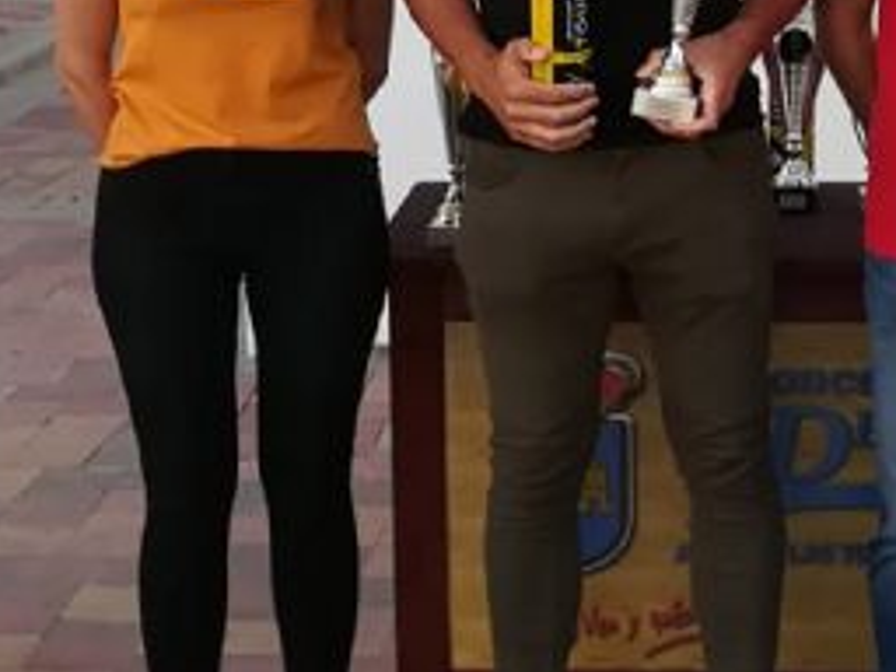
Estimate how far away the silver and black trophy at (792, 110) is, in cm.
354.9
